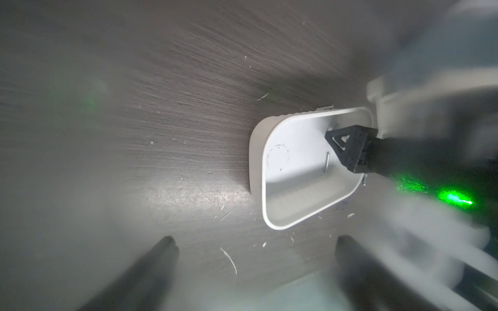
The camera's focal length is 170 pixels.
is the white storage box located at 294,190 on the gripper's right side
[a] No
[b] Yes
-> [b]
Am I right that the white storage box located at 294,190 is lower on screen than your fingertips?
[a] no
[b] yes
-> [a]
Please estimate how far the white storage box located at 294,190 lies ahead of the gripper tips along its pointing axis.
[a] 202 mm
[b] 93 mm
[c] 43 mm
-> [a]
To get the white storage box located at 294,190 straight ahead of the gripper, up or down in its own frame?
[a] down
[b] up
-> [a]
